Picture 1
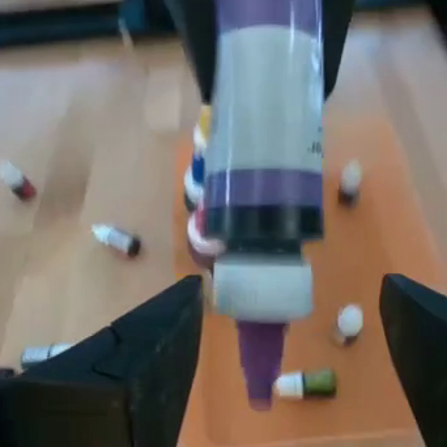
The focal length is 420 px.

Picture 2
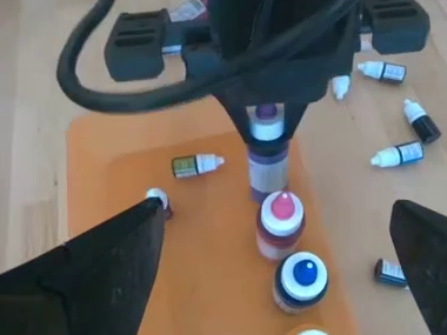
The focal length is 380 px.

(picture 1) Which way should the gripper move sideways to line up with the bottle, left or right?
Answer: left
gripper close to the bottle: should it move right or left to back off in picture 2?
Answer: left
